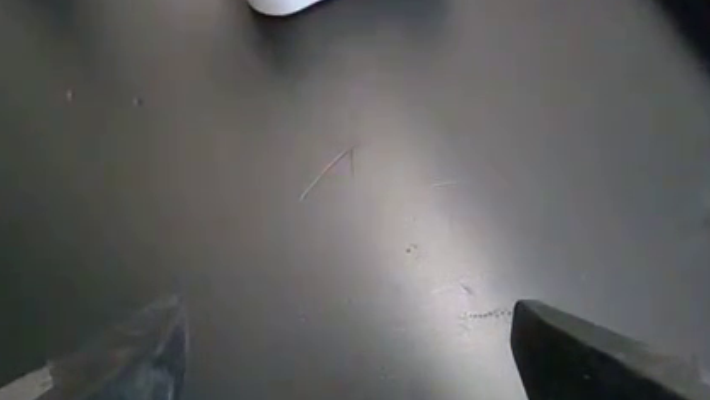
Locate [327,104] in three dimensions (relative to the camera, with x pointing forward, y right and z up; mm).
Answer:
(303, -16, 51)

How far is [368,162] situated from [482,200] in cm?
6.0

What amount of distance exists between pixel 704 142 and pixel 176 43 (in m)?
0.283

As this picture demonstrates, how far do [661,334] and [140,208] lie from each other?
0.260 meters

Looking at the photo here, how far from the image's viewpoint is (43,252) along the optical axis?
289 millimetres

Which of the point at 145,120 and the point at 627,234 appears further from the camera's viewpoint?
the point at 145,120

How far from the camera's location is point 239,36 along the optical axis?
0.323 m

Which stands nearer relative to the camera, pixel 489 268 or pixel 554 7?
pixel 489 268

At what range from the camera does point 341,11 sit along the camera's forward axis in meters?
0.322

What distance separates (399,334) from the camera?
0.854 feet

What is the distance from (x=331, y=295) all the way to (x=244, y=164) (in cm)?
8.6

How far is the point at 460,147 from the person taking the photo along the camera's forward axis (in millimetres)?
288

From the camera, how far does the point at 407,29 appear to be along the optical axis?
1.028ft

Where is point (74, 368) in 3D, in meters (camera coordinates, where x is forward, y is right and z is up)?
(0.069, -0.038, -0.022)

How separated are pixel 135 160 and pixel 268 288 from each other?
0.109 meters

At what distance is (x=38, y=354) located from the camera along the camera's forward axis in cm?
27.1

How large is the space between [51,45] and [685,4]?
36.0 centimetres

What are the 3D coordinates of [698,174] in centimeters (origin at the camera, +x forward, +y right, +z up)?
(27.3, 15.9, 1.1)

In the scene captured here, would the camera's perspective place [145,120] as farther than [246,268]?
Yes

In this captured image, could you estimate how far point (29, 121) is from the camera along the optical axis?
318 millimetres

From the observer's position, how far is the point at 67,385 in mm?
64
